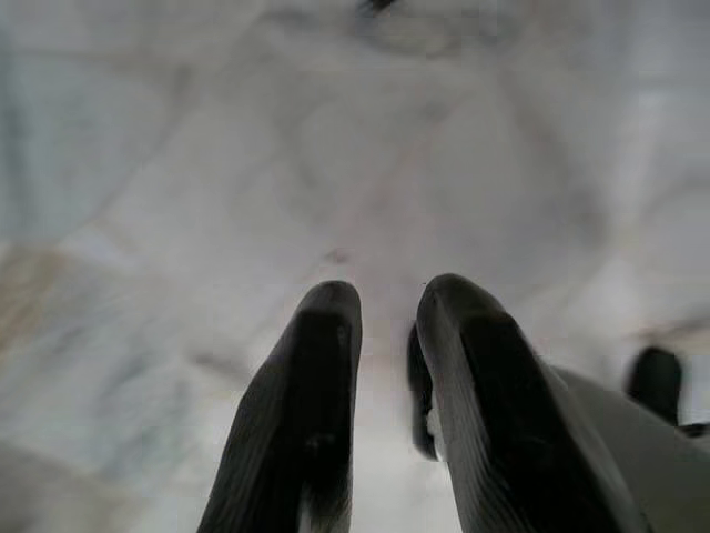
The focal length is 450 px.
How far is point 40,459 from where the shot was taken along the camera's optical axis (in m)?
0.774

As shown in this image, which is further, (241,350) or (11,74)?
(11,74)

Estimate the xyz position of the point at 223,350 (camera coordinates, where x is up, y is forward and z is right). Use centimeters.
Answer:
(-13.2, 68.1, -20.6)

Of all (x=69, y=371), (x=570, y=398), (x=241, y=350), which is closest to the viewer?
(x=570, y=398)

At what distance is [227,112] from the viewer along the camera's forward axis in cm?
74.4

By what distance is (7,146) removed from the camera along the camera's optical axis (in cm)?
79.8

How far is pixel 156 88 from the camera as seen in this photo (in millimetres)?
772

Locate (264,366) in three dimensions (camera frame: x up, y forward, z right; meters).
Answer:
(-0.016, 0.070, -0.015)

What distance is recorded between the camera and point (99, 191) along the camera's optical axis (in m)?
0.778

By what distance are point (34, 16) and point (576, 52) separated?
3.081ft

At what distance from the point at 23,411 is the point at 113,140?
49.8cm

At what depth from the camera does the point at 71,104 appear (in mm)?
791

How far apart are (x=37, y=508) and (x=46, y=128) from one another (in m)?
0.671

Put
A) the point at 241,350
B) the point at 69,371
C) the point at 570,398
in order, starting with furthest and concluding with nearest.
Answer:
the point at 69,371 → the point at 241,350 → the point at 570,398

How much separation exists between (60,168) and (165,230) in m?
0.240

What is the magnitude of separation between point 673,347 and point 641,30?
51.6 cm

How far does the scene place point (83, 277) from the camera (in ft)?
2.503

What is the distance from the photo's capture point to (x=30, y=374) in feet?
2.517

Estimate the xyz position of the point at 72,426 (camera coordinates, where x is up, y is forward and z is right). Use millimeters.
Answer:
(-280, 758, -489)

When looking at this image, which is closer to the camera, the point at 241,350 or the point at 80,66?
the point at 241,350

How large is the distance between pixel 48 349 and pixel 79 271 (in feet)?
0.469

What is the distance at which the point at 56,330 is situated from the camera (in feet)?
2.492

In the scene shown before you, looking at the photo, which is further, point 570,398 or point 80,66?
point 80,66
